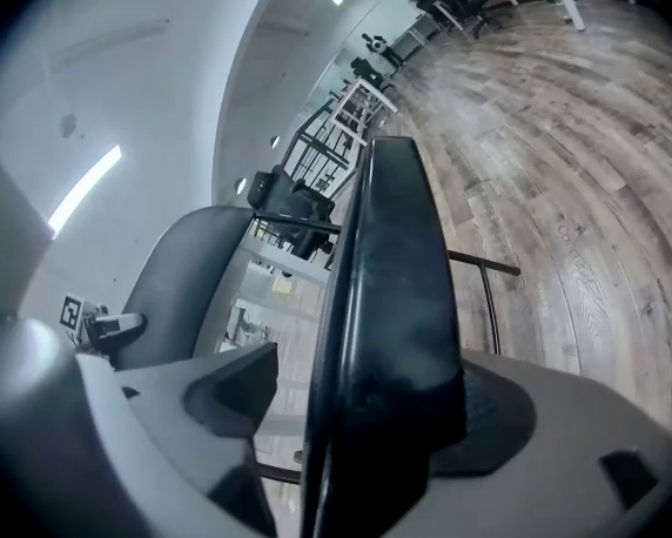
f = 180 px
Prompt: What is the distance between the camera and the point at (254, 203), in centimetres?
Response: Roughly 150.6 cm

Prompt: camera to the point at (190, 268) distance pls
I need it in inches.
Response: Roughly 15.5 in

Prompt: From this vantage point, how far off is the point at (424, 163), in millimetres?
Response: Roughly 1031 mm

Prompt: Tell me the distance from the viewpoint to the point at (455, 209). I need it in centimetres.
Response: Roughly 71.4 cm

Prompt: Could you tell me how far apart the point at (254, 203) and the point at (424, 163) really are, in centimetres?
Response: Roughly 145.4 cm

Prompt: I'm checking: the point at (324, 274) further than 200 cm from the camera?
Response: No

